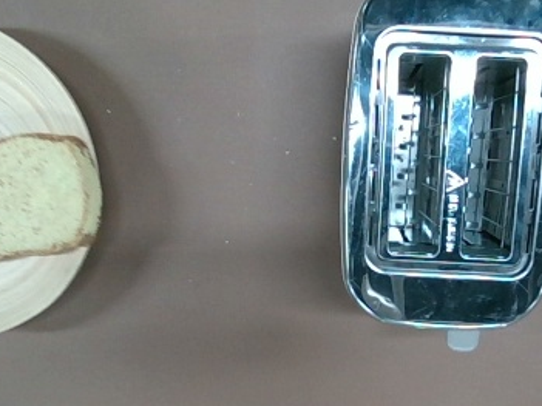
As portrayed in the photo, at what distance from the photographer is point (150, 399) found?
0.644 metres

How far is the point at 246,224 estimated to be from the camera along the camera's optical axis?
61.4 cm

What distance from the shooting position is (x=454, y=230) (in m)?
0.410

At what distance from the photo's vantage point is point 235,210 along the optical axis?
2.016ft

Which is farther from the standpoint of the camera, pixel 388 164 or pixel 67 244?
pixel 67 244

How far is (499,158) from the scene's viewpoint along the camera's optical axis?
1.495ft

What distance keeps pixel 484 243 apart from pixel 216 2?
34.2 cm

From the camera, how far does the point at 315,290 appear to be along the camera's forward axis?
1.993ft

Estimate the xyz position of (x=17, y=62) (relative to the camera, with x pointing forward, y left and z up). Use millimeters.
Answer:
(622, 239, 132)

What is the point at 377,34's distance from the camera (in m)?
0.404

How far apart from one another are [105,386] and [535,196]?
19.03 inches

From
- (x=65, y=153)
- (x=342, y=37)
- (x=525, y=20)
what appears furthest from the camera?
(x=65, y=153)

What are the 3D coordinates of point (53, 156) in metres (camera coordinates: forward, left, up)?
(0.627, 0.212, 0.043)

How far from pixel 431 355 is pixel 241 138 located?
294 millimetres

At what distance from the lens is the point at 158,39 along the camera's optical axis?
614 mm

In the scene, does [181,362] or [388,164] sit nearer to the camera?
[388,164]

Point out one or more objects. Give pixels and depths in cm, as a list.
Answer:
- toaster [459, 169]: 40.5 cm

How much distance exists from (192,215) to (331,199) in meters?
0.142
